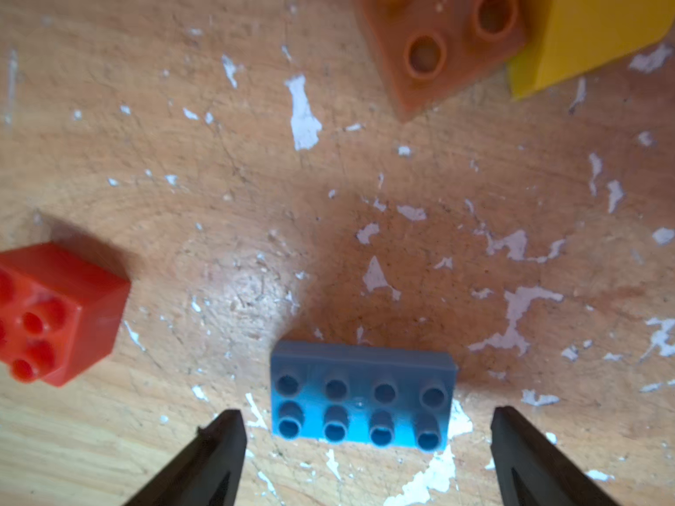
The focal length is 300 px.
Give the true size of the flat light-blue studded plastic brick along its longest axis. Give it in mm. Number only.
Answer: 61
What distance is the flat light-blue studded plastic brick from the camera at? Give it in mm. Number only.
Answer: 98
